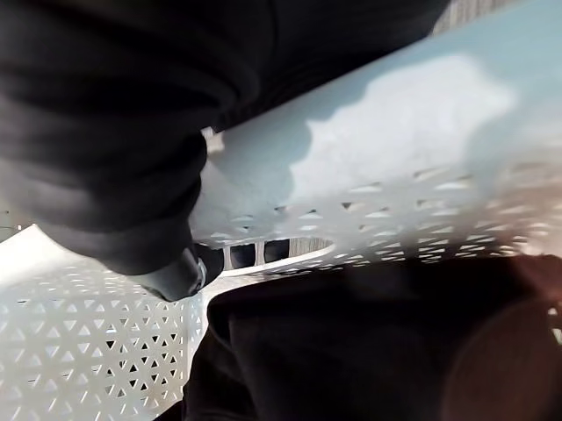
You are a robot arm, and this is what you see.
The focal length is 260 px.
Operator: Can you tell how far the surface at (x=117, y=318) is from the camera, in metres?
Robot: Close to 0.216 m.
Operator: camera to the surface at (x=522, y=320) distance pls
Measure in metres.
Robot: I'd say 0.123 m.
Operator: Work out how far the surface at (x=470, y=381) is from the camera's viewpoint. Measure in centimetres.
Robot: About 11.6 cm.
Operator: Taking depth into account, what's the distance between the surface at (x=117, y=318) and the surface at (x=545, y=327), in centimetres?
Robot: approx 27.6 cm
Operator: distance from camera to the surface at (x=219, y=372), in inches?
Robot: The depth is 6.1 in.
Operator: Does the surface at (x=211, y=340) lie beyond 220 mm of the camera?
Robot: nope
